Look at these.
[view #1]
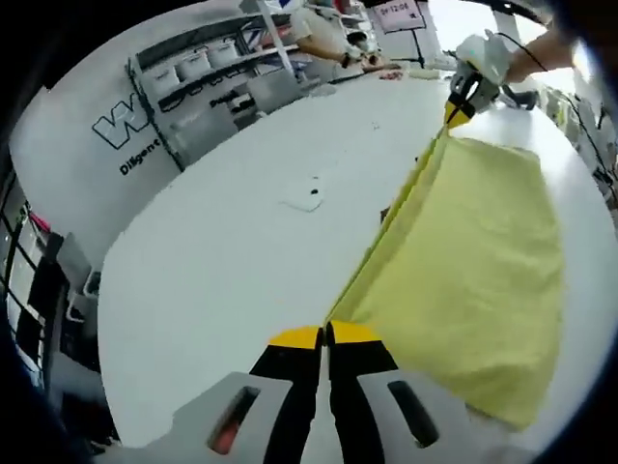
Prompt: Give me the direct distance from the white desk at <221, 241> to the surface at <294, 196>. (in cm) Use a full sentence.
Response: The vector from the white desk at <221, 241> to the surface at <294, 196> has a length of 11.6 centimeters.

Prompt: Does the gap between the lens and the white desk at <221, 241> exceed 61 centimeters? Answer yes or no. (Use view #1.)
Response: no

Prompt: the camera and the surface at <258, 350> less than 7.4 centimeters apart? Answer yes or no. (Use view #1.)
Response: no

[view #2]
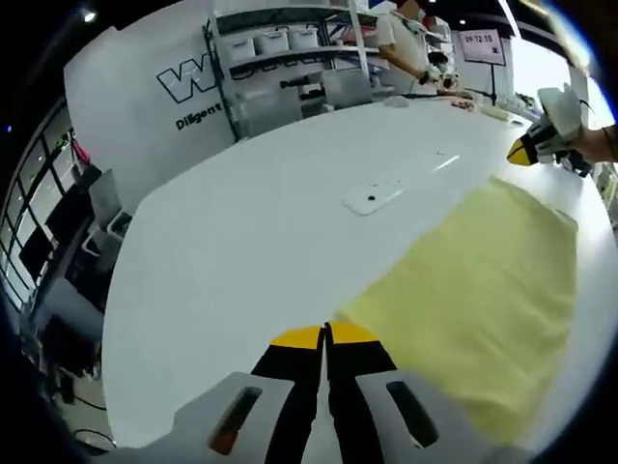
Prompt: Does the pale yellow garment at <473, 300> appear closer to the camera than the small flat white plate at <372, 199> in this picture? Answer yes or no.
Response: yes

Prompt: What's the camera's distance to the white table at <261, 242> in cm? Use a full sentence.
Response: Relative to the camera, the white table at <261, 242> sits at a depth of 24.7 centimeters.

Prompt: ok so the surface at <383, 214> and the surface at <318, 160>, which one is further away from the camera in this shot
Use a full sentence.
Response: Seen from the camera, of the surface at <383, 214> and the surface at <318, 160> the further one is the surface at <318, 160>.

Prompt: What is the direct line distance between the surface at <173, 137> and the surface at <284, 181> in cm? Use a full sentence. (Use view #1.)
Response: Measured in 3D, the distance from the surface at <173, 137> to the surface at <284, 181> is 158.2 centimeters.

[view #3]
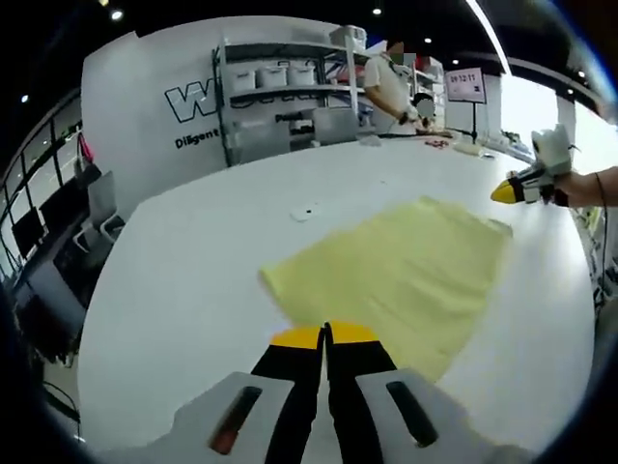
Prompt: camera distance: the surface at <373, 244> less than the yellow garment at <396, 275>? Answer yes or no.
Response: no

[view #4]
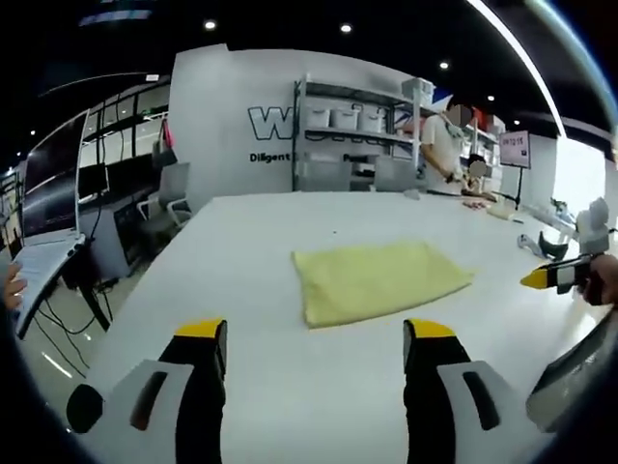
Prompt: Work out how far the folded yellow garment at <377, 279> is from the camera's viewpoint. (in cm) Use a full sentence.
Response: The range from the camera to the folded yellow garment at <377, 279> is 35.8 centimeters.

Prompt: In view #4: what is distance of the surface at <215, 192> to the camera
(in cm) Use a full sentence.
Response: The depth of the surface at <215, 192> is 244.5 centimeters.

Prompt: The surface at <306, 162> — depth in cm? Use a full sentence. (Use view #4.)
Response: The surface at <306, 162> lies at roughly 205.7 centimeters from the camera.

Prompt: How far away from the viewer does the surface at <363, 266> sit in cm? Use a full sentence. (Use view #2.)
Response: The depth of the surface at <363, 266> is 19.2 centimeters.

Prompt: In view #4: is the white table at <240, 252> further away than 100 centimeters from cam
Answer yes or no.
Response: no

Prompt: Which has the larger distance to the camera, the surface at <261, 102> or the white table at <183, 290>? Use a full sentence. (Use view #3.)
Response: Of the surface at <261, 102> and the white table at <183, 290>, the one with the larger depth is the surface at <261, 102>.

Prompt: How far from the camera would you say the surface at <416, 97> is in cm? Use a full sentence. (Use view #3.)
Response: In camera coordinates, the surface at <416, 97> has a depth of 171.8 centimeters.

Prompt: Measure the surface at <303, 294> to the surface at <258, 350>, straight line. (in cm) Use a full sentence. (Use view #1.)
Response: The segment joining the surface at <303, 294> and the surface at <258, 350> has a length of 6.3 centimeters.

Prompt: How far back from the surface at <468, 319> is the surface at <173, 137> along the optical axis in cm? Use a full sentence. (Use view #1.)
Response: The range offset of the surface at <173, 137> beyond the surface at <468, 319> is 113.7 centimeters.

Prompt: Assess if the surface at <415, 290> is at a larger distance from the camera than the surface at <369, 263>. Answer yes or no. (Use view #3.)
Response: no

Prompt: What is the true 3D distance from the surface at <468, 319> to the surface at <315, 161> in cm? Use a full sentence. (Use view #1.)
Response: The surface at <468, 319> and the surface at <315, 161> are 30.4 centimeters apart.

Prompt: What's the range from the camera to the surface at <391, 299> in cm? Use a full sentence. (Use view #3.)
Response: In camera coordinates, the surface at <391, 299> has a depth of 19.3 centimeters.

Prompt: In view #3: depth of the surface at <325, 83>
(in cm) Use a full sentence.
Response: Looking through the camera, the surface at <325, 83> is about 241.4 centimeters away.

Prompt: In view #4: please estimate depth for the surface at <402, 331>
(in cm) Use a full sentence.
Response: From where the picture was taken, the surface at <402, 331> is about 24.4 centimeters away.

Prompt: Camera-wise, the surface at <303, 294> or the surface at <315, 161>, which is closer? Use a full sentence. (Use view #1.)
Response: Out of the surface at <303, 294> and the surface at <315, 161>, closest to the camera is the surface at <303, 294>.

